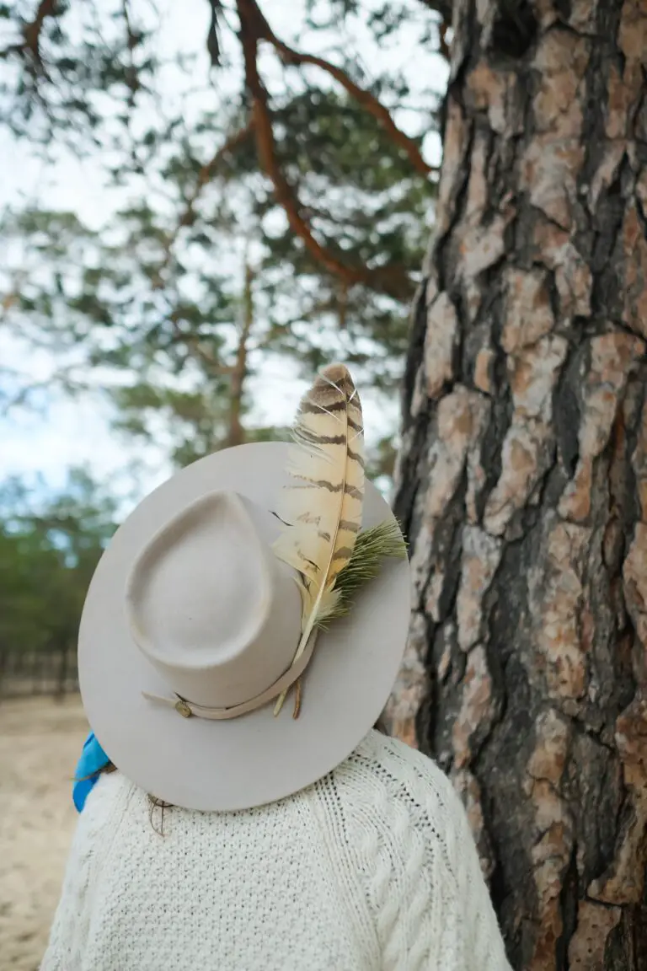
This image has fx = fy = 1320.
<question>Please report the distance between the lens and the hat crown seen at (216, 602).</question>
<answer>1.21 m</answer>
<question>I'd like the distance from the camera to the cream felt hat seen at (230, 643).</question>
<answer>1.21 m</answer>
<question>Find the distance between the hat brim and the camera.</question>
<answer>1.27 m</answer>
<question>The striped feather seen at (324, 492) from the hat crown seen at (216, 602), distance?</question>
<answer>0.15 m</answer>
